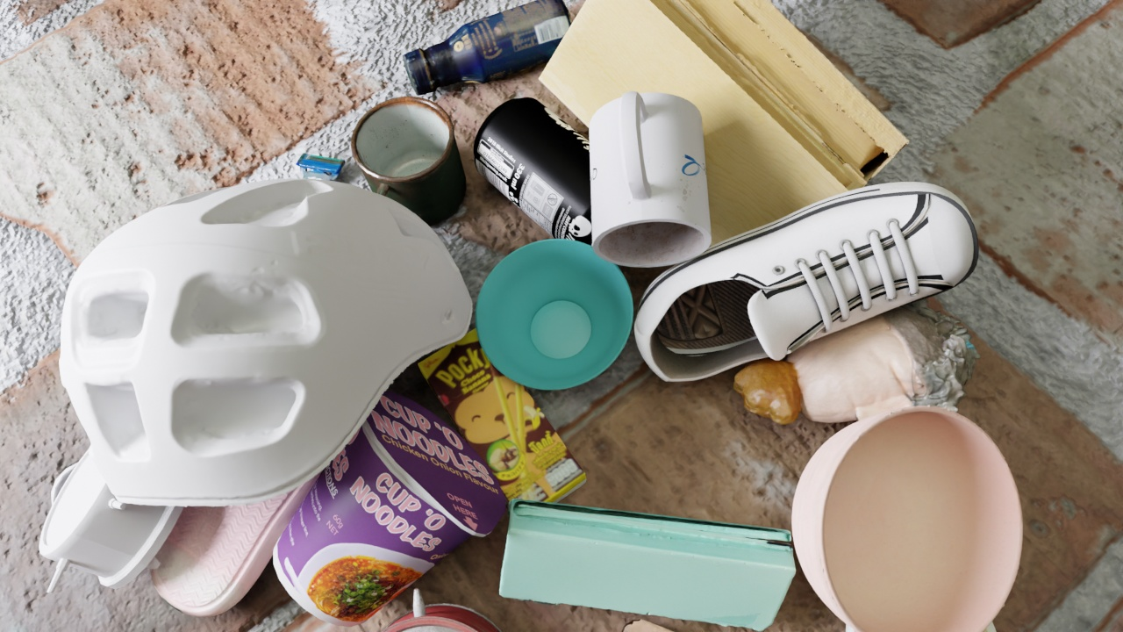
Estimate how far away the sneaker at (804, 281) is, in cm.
55.9
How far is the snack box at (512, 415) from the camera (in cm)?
61.8
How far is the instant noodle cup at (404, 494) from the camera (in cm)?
53.9
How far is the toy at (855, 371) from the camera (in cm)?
59.0
